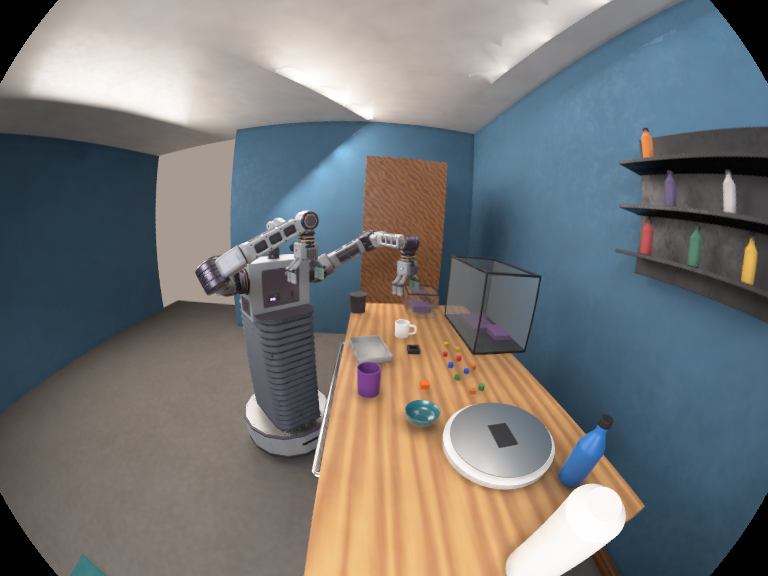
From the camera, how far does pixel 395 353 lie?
1.074m

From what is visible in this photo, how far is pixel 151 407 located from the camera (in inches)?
55.61

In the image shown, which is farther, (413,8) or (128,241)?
(128,241)

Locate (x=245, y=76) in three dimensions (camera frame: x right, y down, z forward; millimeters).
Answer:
(-1108, -1692, 1403)

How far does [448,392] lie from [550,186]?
5.063 ft

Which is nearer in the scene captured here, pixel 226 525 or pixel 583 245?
pixel 226 525

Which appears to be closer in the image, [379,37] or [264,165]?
[379,37]

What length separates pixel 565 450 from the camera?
0.500 m

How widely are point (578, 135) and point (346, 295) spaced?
9.338ft

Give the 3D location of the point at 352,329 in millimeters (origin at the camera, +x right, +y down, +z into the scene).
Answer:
(-157, 207, 1292)

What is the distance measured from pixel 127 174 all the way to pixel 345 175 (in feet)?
11.045

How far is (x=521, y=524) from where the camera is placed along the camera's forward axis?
12.71 inches

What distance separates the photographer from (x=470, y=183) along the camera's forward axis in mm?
2901

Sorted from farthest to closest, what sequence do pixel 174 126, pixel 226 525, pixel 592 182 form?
1. pixel 174 126
2. pixel 592 182
3. pixel 226 525

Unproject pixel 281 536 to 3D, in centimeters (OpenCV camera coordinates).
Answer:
(-50.8, 123.2, 80.9)

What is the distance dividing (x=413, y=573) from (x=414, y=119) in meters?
3.307

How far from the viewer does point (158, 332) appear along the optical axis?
265.3 cm

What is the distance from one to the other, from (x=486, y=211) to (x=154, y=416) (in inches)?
144.00

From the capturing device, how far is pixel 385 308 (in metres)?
1.637

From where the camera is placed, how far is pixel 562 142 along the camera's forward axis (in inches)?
49.21

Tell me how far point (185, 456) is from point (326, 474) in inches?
59.43

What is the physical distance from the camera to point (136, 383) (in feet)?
5.272

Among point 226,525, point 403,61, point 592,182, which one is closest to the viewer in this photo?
point 226,525
